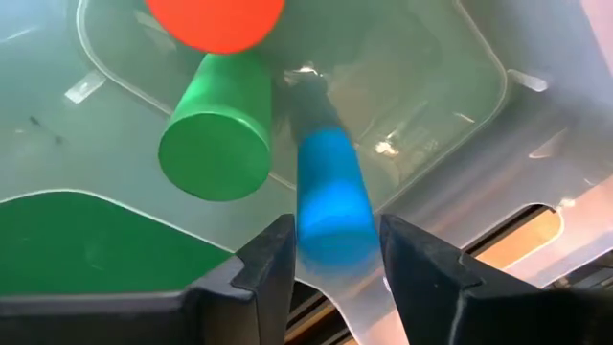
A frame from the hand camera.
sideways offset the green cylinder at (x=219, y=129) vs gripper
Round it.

Left 0.04 meters.

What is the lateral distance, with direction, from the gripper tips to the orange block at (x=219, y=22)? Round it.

Left 0.03 meters.

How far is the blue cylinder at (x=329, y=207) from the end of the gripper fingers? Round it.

0.01 meters.

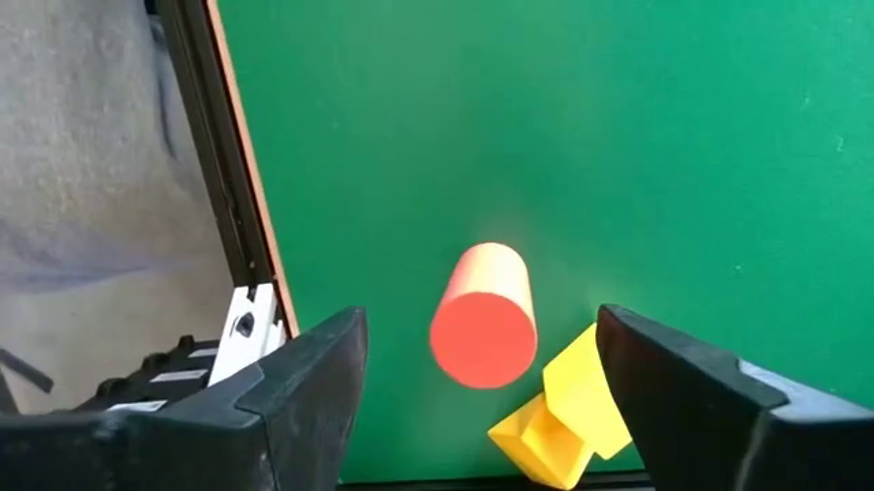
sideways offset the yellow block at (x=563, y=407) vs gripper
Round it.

Right 0.03 meters.

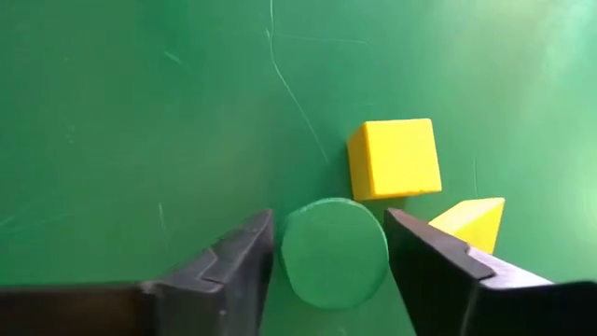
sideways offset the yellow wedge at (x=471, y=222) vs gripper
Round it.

Right 0.06 meters.

